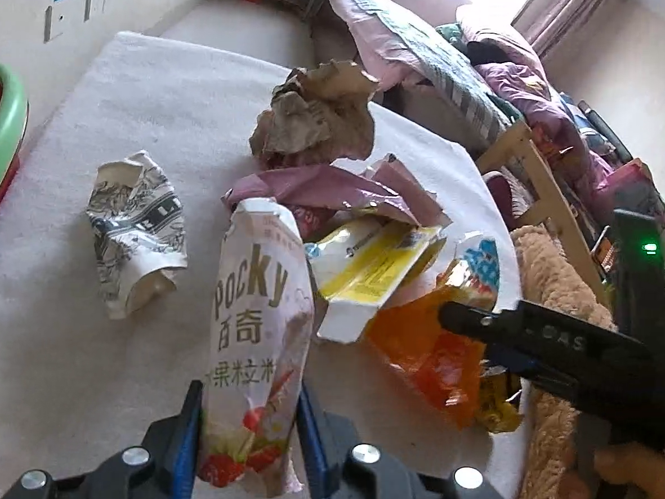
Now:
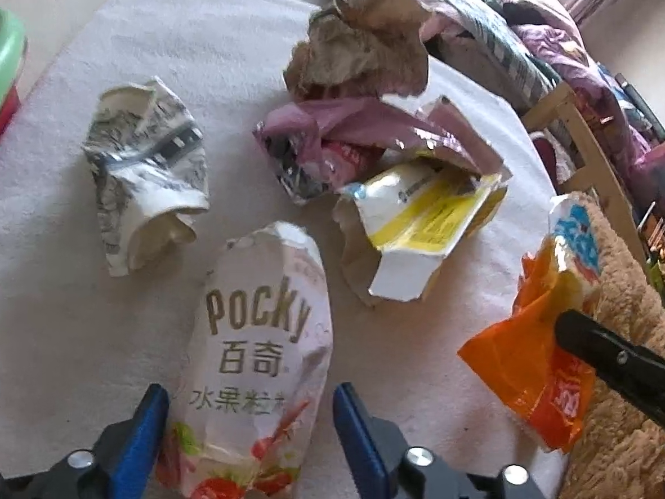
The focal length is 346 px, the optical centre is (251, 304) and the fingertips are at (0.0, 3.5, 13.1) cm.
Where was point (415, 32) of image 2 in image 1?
[365, 101]
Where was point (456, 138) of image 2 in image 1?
[398, 194]
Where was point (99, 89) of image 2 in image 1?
[92, 155]
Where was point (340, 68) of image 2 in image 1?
[297, 139]
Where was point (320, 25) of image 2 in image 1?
[280, 100]
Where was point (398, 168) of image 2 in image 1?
[349, 224]
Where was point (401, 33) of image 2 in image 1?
[352, 103]
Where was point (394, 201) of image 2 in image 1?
[342, 257]
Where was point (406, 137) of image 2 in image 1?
[352, 198]
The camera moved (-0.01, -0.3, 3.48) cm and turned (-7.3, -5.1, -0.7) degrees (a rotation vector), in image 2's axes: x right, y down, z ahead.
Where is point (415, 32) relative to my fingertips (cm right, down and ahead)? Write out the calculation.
Same point in image 1: (365, 101)
Lens distortion: too large to triangulate
Depth by eye: about 14.2 cm
Right of the camera: about 9.9 cm
Down from the camera: about -16.4 cm
From the fingertips = (right, down, depth) - fingertips = (9.9, -16.4, 14.2) - (0.0, 3.5, 13.1) = (9.9, -19.9, 1.1) cm
Between the fingers? no
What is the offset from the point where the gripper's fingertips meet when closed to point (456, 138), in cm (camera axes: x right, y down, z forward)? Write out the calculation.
Same point in image 1: (398, 194)
Lens distortion: too large to triangulate
Depth by eye: about 17.8 cm
Right of the camera: about 13.4 cm
Down from the camera: about -10.9 cm
From the fingertips = (right, down, depth) - fingertips = (13.4, -10.9, 17.8) - (0.0, 3.5, 13.1) = (13.4, -14.4, 4.7) cm
Between the fingers? no
